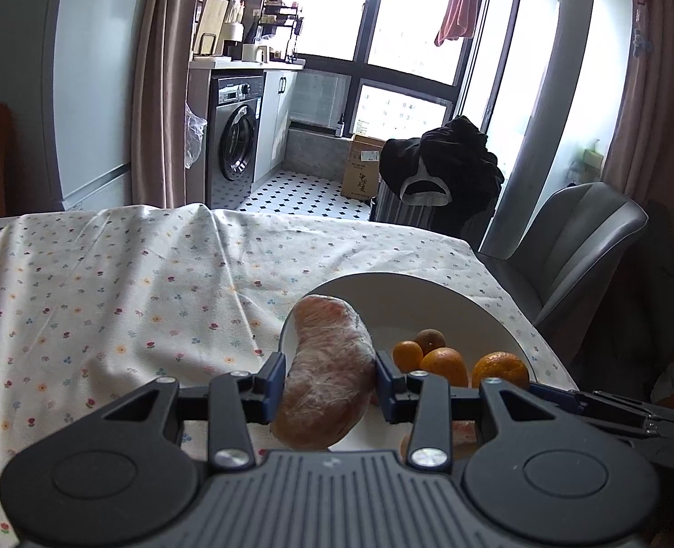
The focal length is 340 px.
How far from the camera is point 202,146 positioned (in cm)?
137.1

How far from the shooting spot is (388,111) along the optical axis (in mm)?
2460

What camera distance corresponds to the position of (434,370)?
225mm

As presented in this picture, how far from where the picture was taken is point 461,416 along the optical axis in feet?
0.303

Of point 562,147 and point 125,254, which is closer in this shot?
point 125,254

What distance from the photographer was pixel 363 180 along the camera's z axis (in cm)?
233.5

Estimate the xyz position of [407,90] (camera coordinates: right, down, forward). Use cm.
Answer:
(55.2, -141.6, 229.4)

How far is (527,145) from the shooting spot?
3.286ft

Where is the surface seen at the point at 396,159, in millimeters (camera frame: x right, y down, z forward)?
(203, -392, 1100)

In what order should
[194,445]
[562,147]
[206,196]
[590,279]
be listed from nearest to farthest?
[194,445] < [590,279] < [562,147] < [206,196]

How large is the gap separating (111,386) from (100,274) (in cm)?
14.4

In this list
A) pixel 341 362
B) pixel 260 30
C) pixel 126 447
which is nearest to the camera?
pixel 126 447

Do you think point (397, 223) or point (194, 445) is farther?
point (397, 223)

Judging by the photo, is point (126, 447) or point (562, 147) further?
point (562, 147)

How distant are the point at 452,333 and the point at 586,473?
25.3cm

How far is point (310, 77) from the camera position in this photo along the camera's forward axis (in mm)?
2376

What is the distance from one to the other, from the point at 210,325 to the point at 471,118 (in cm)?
218.8

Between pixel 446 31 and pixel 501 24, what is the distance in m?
0.394

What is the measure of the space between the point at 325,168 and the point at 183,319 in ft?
8.279

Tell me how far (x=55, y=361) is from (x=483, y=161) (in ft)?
3.926

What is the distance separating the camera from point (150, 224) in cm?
34.9

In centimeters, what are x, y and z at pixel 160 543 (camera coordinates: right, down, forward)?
(-2.7, 4.1, 3.3)

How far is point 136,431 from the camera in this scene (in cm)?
5.9
